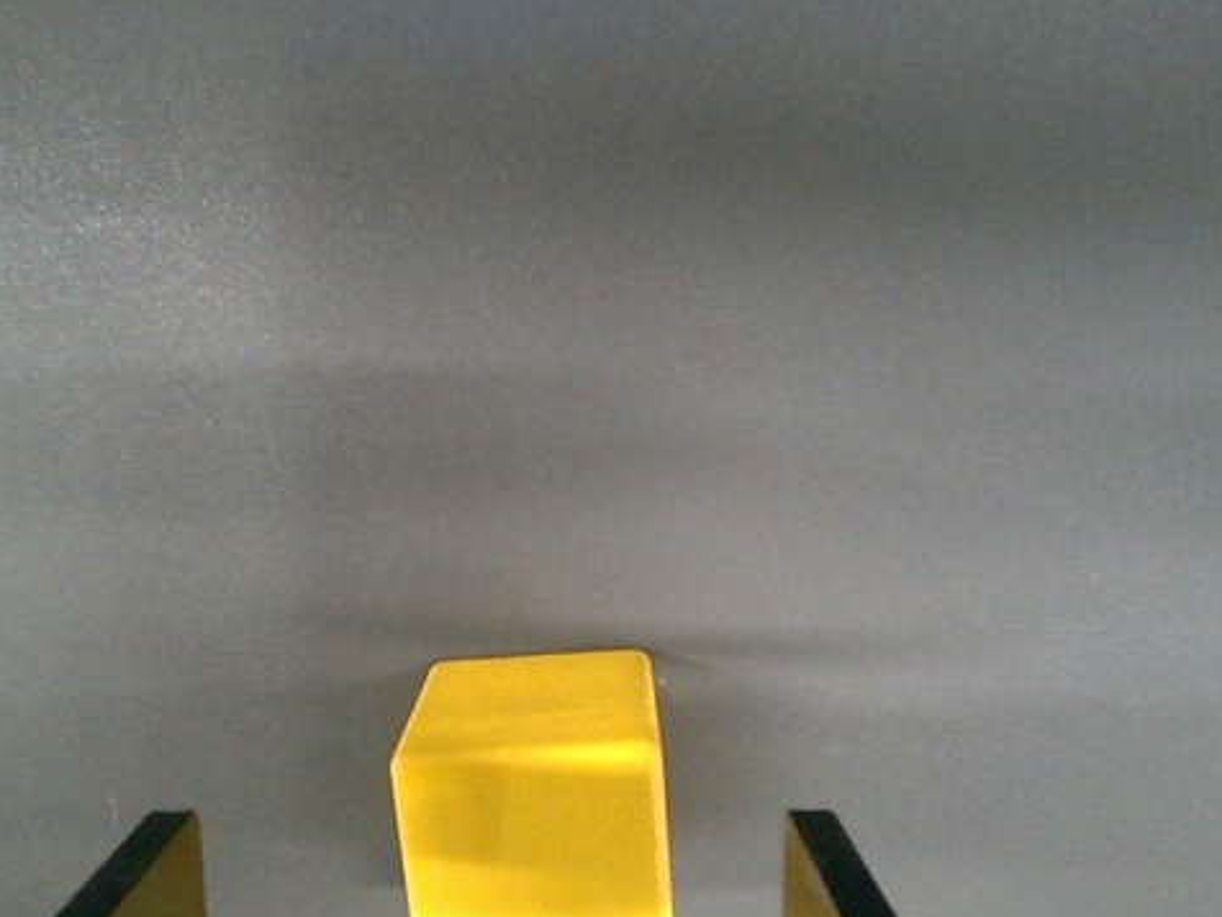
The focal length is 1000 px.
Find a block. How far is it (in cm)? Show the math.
Location: (537, 859)
Edge pixels: (396, 830), (668, 813)
Size in pixels = sqrt((668 - 396)**2 + (830 - 813)**2) = 273 px
True size ~ 5.0 cm
Distance = focal length * true size / size in pixels = 1000 * 5.0 / 273 = 18.3 cm
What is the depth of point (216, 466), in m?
0.220
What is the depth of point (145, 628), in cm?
22.9
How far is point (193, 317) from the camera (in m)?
0.214
